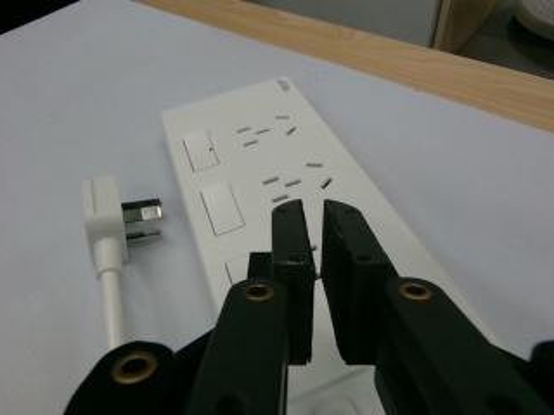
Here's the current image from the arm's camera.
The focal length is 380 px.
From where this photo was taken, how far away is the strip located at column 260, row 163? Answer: roughly 19.0 cm
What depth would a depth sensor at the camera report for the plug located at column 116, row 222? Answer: roughly 16.7 cm
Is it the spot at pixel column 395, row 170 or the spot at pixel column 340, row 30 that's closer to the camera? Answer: the spot at pixel column 395, row 170
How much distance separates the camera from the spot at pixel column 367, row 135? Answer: roughly 23.4 cm
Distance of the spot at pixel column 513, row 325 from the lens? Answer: roughly 14.9 cm
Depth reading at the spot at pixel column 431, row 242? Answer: roughly 17.9 cm
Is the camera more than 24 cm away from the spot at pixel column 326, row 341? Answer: no
